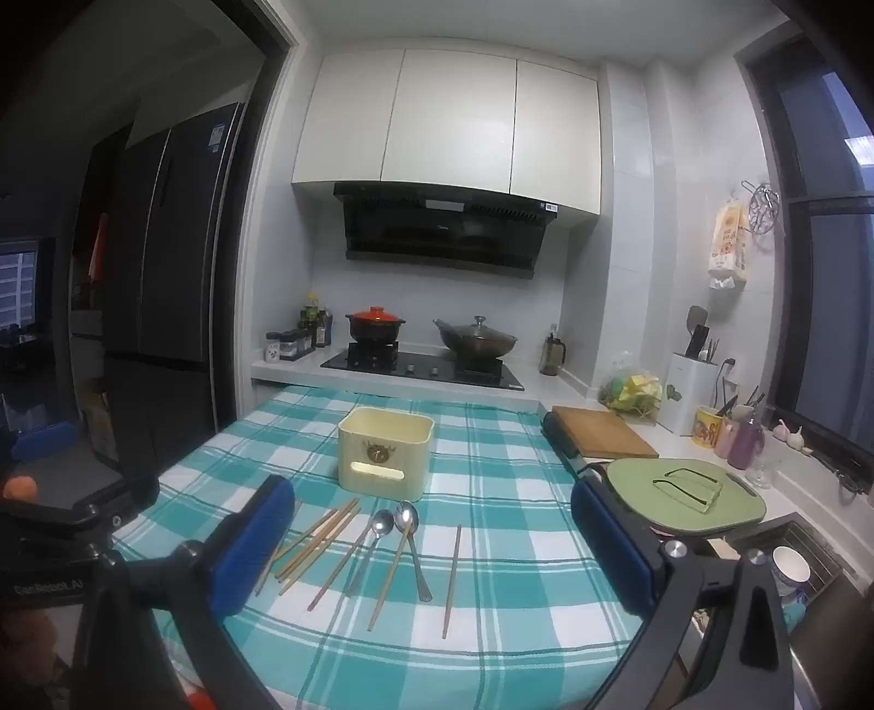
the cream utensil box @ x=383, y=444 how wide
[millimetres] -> 161 mm
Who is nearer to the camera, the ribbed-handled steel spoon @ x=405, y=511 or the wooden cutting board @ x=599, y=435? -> The ribbed-handled steel spoon
